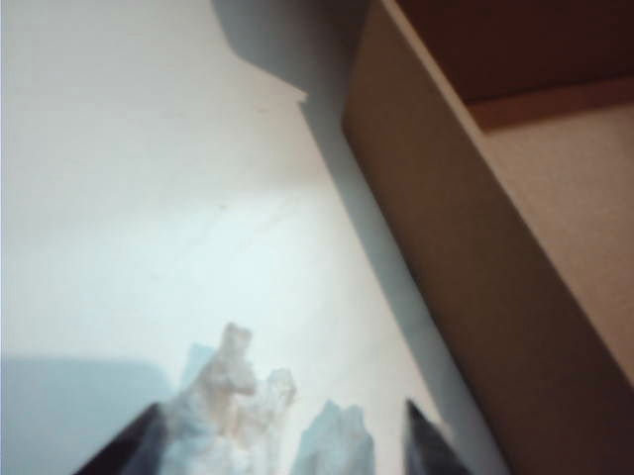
What is the depth value of the box located at column 520, row 317 in centimetres? Reply in plain English.
The depth is 11.4 cm.
You're trying to reach the box located at column 520, row 317. Move left or right? Reply in plain English.
Right, that's it.
